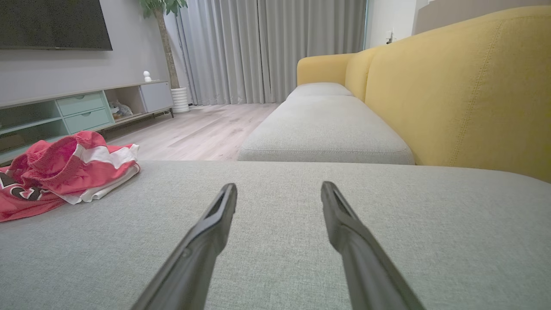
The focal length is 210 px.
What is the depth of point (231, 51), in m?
3.544
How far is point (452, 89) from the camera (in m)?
0.515
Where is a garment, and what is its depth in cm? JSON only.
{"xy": [65, 169], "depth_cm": 33.5}
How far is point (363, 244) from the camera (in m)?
0.072
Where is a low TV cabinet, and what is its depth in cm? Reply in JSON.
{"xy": [82, 109], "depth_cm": 184.1}
